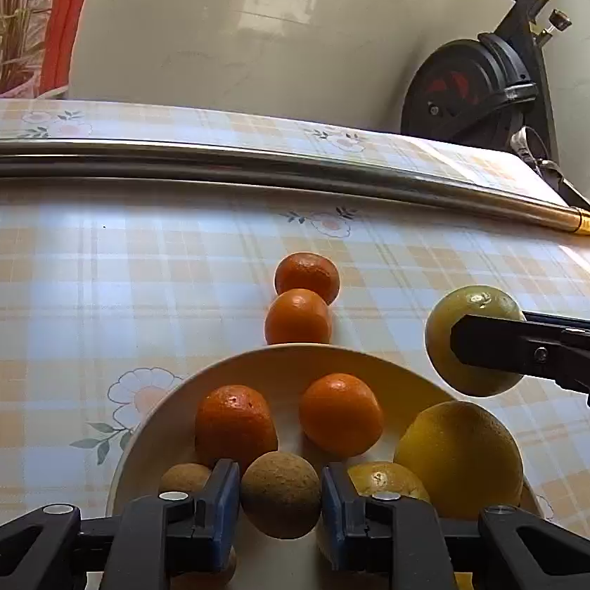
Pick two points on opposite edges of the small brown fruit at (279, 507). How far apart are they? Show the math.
Actual size ≈ 2.4 cm
Edge pixels: (278, 538), (282, 451)
Apparent size = √((282 − 278)² + (538 − 451)²) = 87 px
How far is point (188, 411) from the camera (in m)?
0.21
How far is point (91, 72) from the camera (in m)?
1.19
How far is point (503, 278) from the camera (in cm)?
40.8
